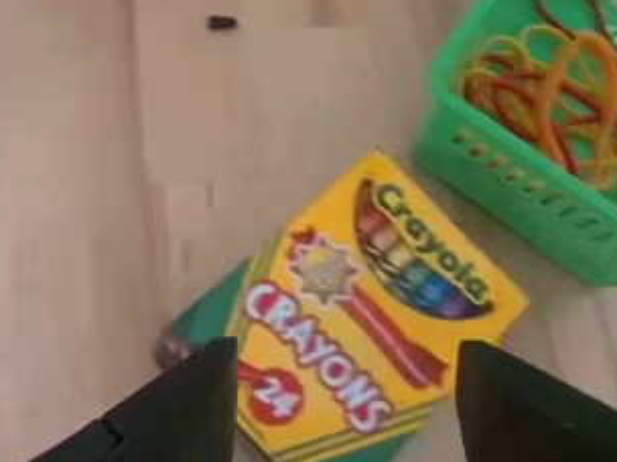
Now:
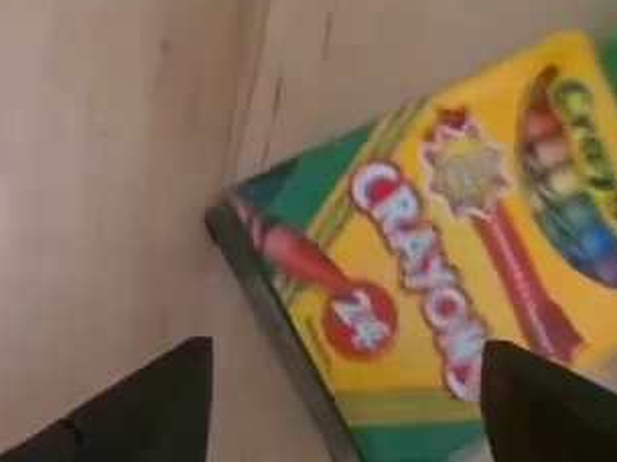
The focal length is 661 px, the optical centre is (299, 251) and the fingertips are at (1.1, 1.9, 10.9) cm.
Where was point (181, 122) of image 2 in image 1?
[120, 293]
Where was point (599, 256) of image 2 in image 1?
[441, 299]
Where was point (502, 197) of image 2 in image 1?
[356, 281]
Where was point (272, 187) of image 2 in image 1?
[188, 322]
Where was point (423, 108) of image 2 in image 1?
[281, 237]
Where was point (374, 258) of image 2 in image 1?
[274, 350]
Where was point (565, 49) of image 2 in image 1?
[372, 165]
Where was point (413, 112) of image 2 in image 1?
[275, 242]
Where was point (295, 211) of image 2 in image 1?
[210, 335]
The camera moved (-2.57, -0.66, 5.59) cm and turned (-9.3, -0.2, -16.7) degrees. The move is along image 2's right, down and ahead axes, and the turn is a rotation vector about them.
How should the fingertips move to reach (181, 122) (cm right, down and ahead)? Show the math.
Same point in image 1: (120, 293)
Lens distortion: small
Corrected for the turn = (120, 293) rotated by (9.3, 0.2, 16.7) degrees = (132, 133)
Shift in x = 132 − 181 = -49 px
Pixels from centre = 132 − 299 = -167 px
Depth = (focal length × move right − pixels from centre × move ahead) / shift = (661 × (-2.57) − (-167) × 5.59) / (-49) = (-1698.77 − (-933.53)) / (-49) = -765.24 / (-49) = 15.6 cm
Right of the camera = (x − centre x) × depth / focal length = (181 − 299) × 15.6 / 661 = -2.8 cm
Down from the camera = (y − centre y) × depth / focal length = (122 − 251) × 15.6 / 661 = -3.0 cm
Offset = (right, down, depth) − fingertips = (-2.8, -3.0, 15.6) − (1.1, 1.9, 10.9) = (-3.9, -4.9, 4.7) cm
Between the fingers? no
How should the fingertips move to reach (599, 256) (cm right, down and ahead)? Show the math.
Same point in image 1: (441, 299)
Lens distortion: small
Corrected for the turn = (441, 299) rotated by (9.3, 0.2, 16.7) degrees = (439, 232)
Shift in x = 439 − 599 = -160 px
Pixels from centre = 439 − 299 = 140 px
Depth = (focal length × move right − pixels from centre × move ahead) / shift = (661 × (-2.57) − 140 × 5.59) / (-160) = (-1698.77 − 782.6) / (-160) = -2481.37 / (-160) = 15.5 cm
Right of the camera = (x − centre x) × depth / focal length = (599 − 299) × 15.5 / 661 = 7.0 cm
Down from the camera = (y − centre y) × depth / focal length = (256 − 251) × 15.5 / 661 = 0.1 cm
Offset = (right, down, depth) − fingertips = (7.0, 0.1, 15.5) − (1.1, 1.9, 10.9) = (5.9, -1.8, 4.6) cm
Between the fingers? no
